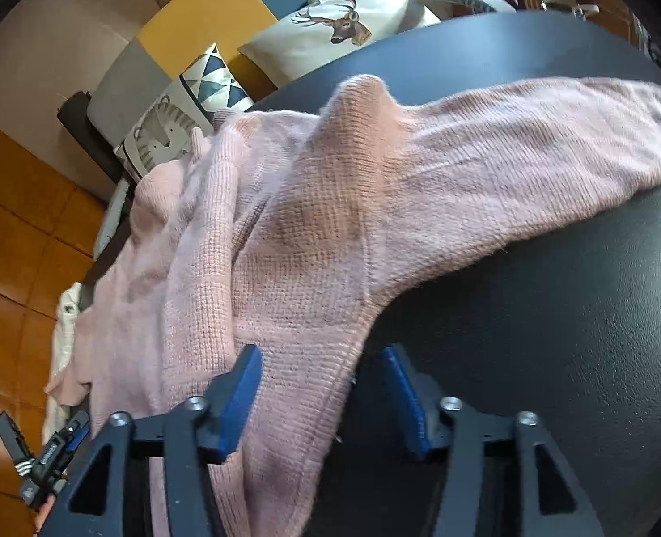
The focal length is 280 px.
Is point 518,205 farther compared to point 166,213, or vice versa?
point 166,213

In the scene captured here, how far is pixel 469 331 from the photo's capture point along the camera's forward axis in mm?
112

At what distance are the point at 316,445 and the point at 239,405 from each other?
47 mm

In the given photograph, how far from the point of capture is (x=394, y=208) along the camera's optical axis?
5.71 inches

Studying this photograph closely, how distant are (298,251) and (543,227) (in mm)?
133

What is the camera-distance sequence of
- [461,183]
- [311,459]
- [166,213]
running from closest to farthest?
[311,459] < [461,183] < [166,213]

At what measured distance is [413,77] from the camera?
0.699ft

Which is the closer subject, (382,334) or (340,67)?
(382,334)

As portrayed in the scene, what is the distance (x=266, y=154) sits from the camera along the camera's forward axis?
221 millimetres

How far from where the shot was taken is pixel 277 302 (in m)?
0.15

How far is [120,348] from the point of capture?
0.22 m

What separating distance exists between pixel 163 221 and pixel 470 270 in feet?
0.96

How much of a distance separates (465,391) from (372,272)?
71mm

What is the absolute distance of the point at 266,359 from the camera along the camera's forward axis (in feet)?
0.45

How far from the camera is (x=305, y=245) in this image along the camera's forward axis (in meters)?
0.15

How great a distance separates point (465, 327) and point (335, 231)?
0.08 metres

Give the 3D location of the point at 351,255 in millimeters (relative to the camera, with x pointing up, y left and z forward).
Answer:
(6, -11, 141)

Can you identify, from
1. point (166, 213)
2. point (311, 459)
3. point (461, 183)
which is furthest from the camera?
point (166, 213)

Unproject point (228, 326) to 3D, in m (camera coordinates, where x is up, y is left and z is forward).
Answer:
(-0.032, 0.057, 0.144)

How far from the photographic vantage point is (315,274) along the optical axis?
0.15 meters

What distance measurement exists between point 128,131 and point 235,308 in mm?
1001

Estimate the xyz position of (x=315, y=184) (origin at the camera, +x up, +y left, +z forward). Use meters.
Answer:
(0.045, 0.008, 0.145)
